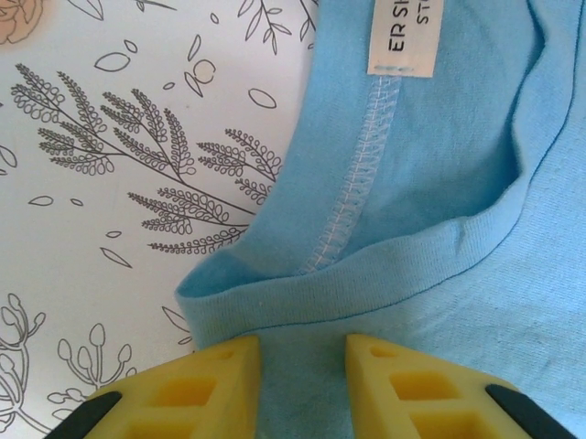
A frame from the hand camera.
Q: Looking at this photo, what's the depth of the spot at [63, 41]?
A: 9.1 cm
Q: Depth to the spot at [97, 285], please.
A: 9.3 cm
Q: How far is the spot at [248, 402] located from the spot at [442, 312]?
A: 5.5 cm
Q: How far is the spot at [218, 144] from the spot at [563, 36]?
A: 9.7 cm
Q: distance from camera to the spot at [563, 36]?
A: 9.5 cm
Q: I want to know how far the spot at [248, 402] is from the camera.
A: 7.8 cm
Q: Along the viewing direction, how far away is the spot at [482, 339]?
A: 9.6 cm
